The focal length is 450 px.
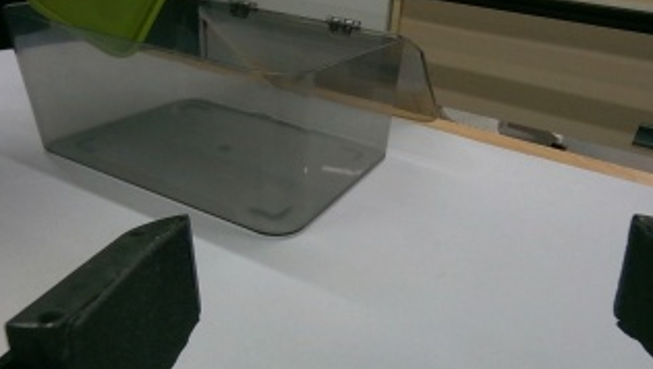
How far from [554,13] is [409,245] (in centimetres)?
93.6

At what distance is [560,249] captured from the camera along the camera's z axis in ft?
0.910

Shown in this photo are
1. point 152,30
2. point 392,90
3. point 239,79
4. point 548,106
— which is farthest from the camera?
point 548,106

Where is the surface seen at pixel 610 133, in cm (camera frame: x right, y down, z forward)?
(84.7, -15.2, 127.5)

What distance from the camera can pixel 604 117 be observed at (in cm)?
126.5

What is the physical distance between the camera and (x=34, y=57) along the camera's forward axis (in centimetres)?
31.2

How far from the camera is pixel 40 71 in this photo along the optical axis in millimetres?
315

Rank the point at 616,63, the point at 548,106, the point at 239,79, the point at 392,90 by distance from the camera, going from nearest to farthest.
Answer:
the point at 239,79 → the point at 392,90 → the point at 616,63 → the point at 548,106

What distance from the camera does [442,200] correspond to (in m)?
0.325

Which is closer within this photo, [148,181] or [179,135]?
[179,135]

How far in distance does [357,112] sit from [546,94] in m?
1.243

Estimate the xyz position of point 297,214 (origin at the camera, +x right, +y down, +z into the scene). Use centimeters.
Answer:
(-1.7, 1.8, 27.0)

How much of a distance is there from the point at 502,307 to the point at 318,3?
1517 mm

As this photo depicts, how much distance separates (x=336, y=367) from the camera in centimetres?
18.9

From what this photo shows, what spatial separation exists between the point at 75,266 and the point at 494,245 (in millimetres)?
237

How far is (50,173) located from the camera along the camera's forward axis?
1.060 feet

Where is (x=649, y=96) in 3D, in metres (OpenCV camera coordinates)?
(0.894, -0.245, 1.175)

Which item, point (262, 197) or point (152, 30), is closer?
point (262, 197)

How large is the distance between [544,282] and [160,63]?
24.8 cm

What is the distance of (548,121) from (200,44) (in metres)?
1.225

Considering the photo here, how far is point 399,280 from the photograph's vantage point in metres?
0.242

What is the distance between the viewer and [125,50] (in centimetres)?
26.6

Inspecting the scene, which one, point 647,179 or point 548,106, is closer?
point 647,179
